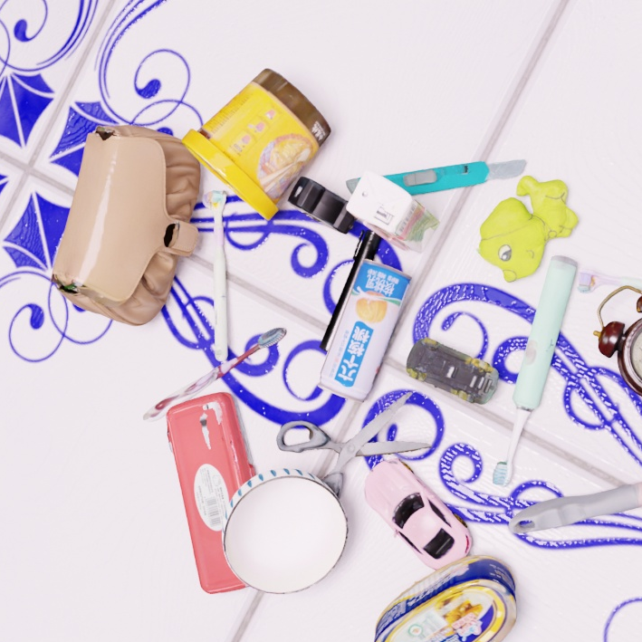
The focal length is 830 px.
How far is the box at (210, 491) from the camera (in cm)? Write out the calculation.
Endpoints: (200, 395), (242, 588)
Physical span: about 20.4 cm
Span in the image = sqrt((242 - 200)^2 + (588 - 395)^2) = 198 px
Distance from the camera = focal length * physical span / span in the image = 830 * 20.4 / 198 = 85.5 cm
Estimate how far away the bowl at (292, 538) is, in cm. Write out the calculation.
Endpoints: (221, 530), (348, 530)
Physical span: about 12.1 cm
Span in the image = 348 - 221 = 127 px
Distance from the camera = focal length * physical span / span in the image = 830 * 12.1 / 127 = 79.1 cm
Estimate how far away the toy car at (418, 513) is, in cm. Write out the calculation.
Endpoints: (372, 469), (461, 558)
Physical span: about 12.1 cm
Span in the image = sqrt((461 - 372)^2 + (558 - 469)^2) = 126 px
Distance from the camera = focal length * physical span / span in the image = 830 * 12.1 / 126 = 79.7 cm
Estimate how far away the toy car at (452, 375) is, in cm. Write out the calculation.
Endpoints: (409, 352), (495, 390)
Physical span: about 9.0 cm
Span in the image = sqrt((495 - 409)^2 + (390 - 352)^2) = 94 px
Distance from the camera = focal length * physical span / span in the image = 830 * 9.0 / 94 = 79.5 cm
